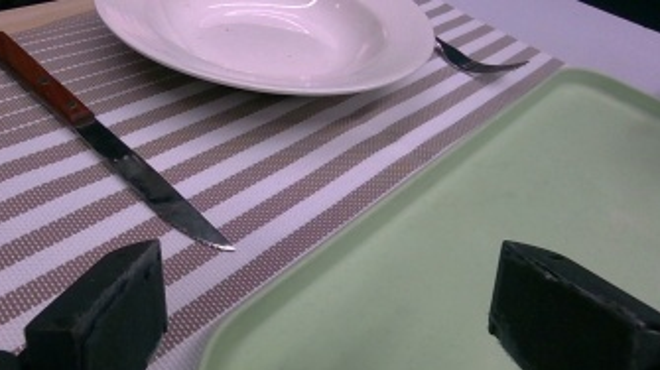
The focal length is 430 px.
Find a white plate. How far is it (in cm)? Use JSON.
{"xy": [278, 46], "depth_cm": 28.7}
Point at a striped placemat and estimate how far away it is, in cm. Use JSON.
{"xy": [4, 209], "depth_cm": 17.9}
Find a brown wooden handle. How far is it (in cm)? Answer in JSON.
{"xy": [0, 46], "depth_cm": 24.1}
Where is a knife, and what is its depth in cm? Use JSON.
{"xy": [148, 182], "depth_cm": 19.8}
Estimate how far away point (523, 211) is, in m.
0.221
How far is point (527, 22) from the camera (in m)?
0.401
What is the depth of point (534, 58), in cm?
35.2
